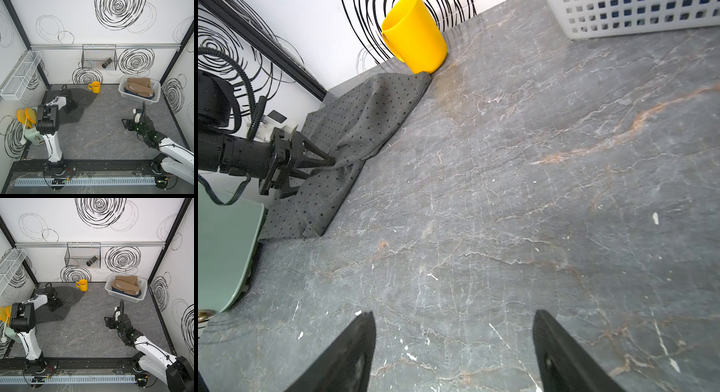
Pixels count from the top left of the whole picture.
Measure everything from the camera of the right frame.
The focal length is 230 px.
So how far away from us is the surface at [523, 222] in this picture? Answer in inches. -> 9.0
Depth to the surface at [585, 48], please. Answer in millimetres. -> 283
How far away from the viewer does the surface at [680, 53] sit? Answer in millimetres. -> 223
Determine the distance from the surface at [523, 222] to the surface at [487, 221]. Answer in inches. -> 1.5
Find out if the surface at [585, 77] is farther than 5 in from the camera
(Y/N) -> Y
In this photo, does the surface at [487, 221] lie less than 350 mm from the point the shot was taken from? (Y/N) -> Y
